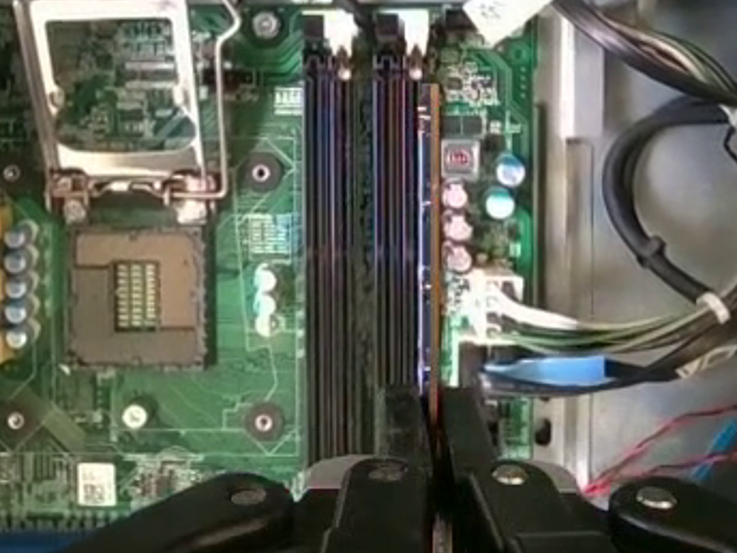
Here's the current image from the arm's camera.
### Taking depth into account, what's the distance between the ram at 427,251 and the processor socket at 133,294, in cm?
8.9 cm

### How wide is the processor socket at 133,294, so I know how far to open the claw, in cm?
4.0 cm

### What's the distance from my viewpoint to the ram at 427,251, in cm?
24.4 cm

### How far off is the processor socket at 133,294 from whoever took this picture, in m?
0.253 m

